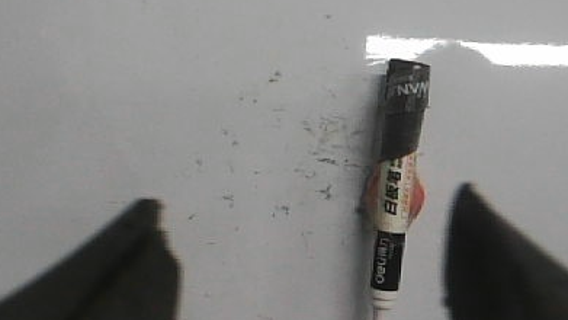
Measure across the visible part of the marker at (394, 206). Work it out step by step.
Actual span ~ 12.0 cm
Opposite edges: (390, 309), (402, 59)
Apparent span = sqrt((402 - 390)**2 + (309 - 59)**2) = 250 px
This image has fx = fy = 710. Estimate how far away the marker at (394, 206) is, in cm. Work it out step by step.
Distance from the camera = focal length * actual span / apparent span = 710 * 12.0 / 250 = 34.1 cm
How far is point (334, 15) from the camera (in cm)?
36.7
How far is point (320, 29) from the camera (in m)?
0.367
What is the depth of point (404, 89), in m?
0.339
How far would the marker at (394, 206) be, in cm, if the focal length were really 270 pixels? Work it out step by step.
Distance from the camera = focal length * actual span / apparent span = 270 * 12.0 / 250 = 13.0 cm
